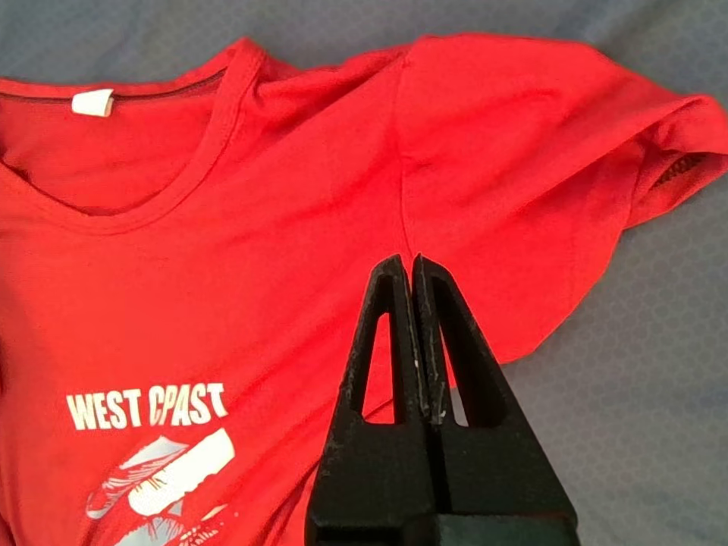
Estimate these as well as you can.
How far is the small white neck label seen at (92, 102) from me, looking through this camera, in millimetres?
305
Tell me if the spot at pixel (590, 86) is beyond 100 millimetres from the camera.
yep
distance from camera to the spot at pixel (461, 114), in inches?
9.8
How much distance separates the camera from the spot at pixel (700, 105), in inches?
8.7
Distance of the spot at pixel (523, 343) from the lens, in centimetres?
25.0
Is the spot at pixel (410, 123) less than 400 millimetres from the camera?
yep
